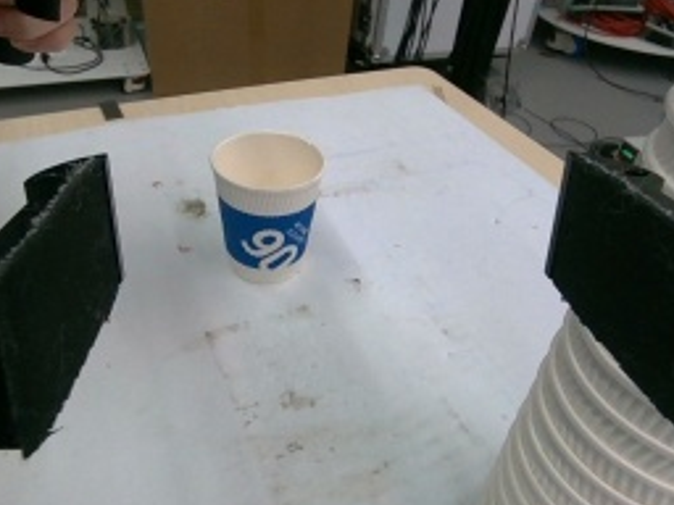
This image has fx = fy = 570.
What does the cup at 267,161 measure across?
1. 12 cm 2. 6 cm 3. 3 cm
2
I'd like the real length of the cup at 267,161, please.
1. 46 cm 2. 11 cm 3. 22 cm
2
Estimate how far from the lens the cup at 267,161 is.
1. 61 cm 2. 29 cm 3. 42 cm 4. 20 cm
3
